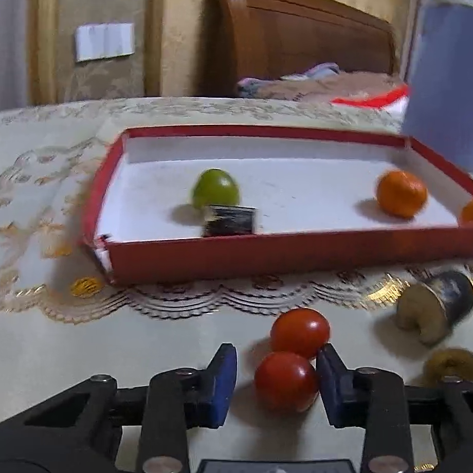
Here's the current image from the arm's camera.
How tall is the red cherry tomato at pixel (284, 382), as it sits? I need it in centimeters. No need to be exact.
3 cm.
